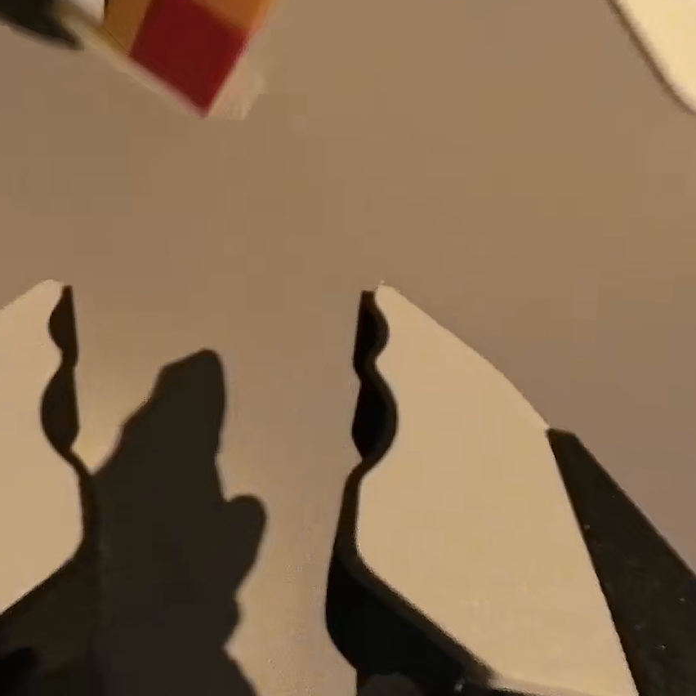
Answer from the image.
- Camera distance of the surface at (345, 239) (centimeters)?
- 24.4 centimeters
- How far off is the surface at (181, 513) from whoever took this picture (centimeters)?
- 18.2 centimeters
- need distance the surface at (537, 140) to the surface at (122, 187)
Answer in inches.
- 7.9 inches
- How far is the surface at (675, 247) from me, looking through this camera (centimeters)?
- 35.1 centimeters
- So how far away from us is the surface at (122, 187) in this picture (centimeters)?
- 20.0 centimeters
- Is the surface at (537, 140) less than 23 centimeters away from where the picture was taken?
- no
